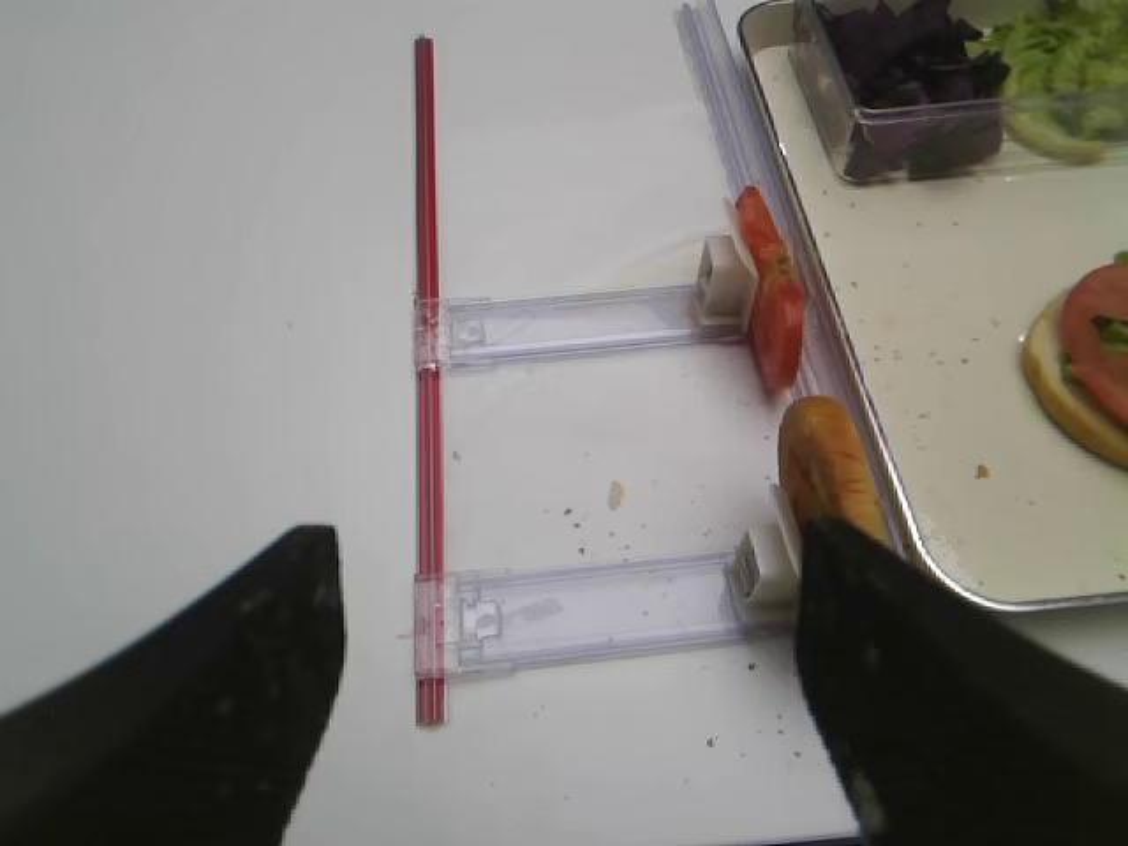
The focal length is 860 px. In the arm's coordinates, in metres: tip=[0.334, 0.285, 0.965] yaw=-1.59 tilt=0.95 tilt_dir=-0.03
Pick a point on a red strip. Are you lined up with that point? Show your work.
Red strip: at (429, 688)
Spot straight below the gripper: (555, 800)
Error right in the image ≈ -0.047 m
Error up in the image ≈ 0.037 m
Image right, in the arm's axes = (cos(yaw), sin(yaw)) = (cos(-1.59), sin(-1.59)) = (-0.019, -1.000)
Image up, in the arm's axes = (-sin(yaw), cos(yaw)) = (1.000, -0.019)
Move = error right × image right + error up × image up = -0.047 × (-0.019, -1.000) + 0.037 × (1.000, -0.019) = (0.038, 0.046) m
New position = tip + move = (0.334, 0.285) + (0.038, 0.046) = (0.372, 0.331) m
Length of the move = √(0.038² + 0.046²) = 0.060 m
Lined up (within 0.02 m)? 0.060 ≥ 0.02, so no
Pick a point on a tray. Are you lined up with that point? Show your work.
Tray: at (1005, 510)
Spot straight below the gripper: (555, 800)
Error right in the image ≈ 0.181 m
Error up in the image ≈ 0.104 m
Image right, in the arm's axes = (cos(yaw), sin(yaw)) = (cos(-1.59), sin(-1.59)) = (-0.019, -1.000)
Image up, in the arm's axes = (-sin(yaw), cos(yaw)) = (1.000, -0.019)
Move = error right × image right + error up × image up = 0.181 × (-0.019, -1.000) + 0.104 × (1.000, -0.019) = (0.101, -0.183) m
New position = tip + move = (0.334, 0.285) + (0.101, -0.183) = (0.435, 0.102) m
Length of the move = √(0.101² + (-0.183)²) = 0.209 m
Lined up (within 0.02 m)? 0.209 ≥ 0.02, so no
